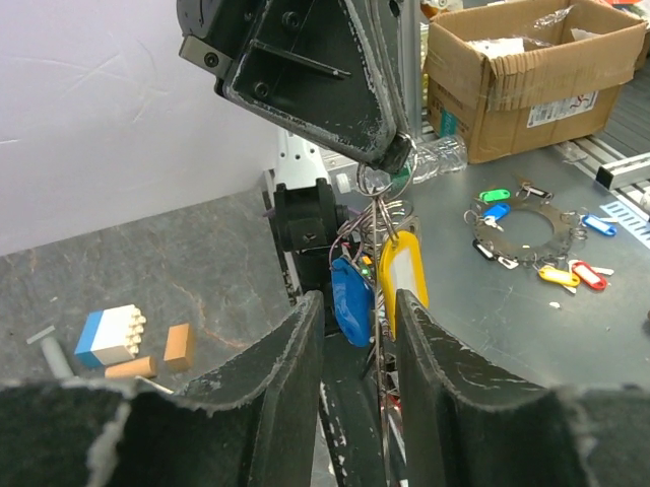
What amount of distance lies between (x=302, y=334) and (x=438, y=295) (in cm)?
46.9

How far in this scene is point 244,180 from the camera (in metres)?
0.828

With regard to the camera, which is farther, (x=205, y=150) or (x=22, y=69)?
(x=205, y=150)

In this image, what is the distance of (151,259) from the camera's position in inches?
27.36

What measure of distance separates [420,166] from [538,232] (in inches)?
8.20

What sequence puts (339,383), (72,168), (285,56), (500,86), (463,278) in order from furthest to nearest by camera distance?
(72,168) → (500,86) → (463,278) → (339,383) → (285,56)

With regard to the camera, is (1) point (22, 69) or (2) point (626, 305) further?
(1) point (22, 69)

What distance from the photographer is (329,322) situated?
0.536 metres

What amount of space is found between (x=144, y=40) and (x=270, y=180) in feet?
0.936

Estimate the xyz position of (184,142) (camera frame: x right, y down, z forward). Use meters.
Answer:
(-0.234, -0.170, 0.760)

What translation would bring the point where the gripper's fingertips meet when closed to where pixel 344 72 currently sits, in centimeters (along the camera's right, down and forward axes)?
(-0.4, -7.8, 0.2)

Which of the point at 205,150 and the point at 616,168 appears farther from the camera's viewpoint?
the point at 205,150

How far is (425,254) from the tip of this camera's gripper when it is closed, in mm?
474

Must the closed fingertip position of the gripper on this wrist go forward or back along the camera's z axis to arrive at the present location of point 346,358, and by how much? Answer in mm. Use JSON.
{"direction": "forward", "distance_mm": 353}

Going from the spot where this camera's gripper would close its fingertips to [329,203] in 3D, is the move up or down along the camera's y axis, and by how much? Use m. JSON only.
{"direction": "up", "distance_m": 0.064}

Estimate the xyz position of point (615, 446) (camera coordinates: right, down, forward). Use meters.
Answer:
(0.020, 0.014, 0.029)

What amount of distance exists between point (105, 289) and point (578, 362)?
629mm

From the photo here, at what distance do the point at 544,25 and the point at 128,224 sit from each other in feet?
2.607

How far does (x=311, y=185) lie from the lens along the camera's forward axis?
0.498 meters

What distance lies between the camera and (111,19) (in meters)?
0.631

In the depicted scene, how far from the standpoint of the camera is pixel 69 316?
63.3 cm

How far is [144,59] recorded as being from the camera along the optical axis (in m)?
0.669

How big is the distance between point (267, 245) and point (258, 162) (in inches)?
8.05

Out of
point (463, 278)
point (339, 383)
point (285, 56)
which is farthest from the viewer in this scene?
point (463, 278)

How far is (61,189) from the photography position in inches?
30.03

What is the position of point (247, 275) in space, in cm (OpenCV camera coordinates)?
(-10.8, 4.5, 63.3)

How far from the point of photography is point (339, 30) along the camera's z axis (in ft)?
0.524
